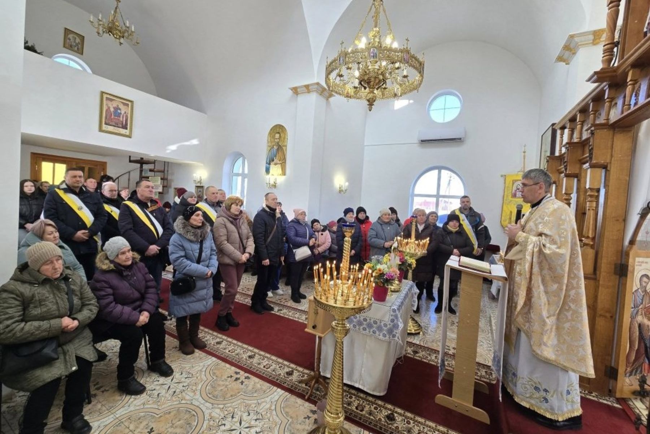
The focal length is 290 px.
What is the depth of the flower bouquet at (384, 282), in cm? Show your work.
Endpoints: (384, 263), (384, 301)
True span ≈ 36.3 cm
Span in the image = 301 - 263 = 38 px
Distance from the camera = focal length · true span / span in the image = 290 · 36.3 / 38 = 277.0 cm
